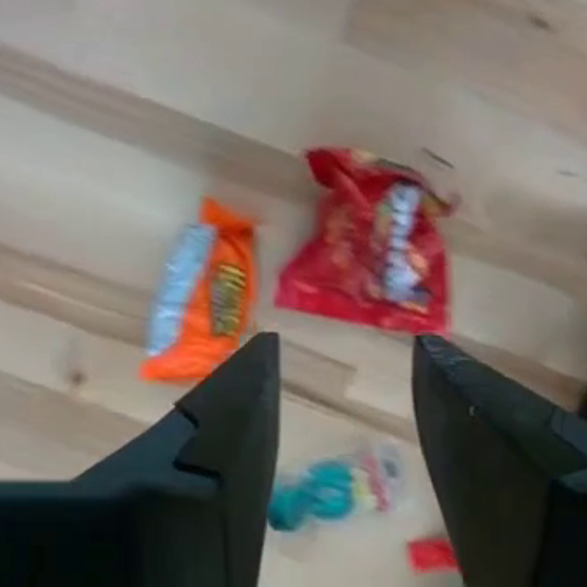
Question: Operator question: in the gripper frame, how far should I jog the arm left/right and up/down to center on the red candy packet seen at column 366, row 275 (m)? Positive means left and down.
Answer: (-0.011, 0.022)

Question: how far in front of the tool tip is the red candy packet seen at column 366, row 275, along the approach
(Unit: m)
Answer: 0.105

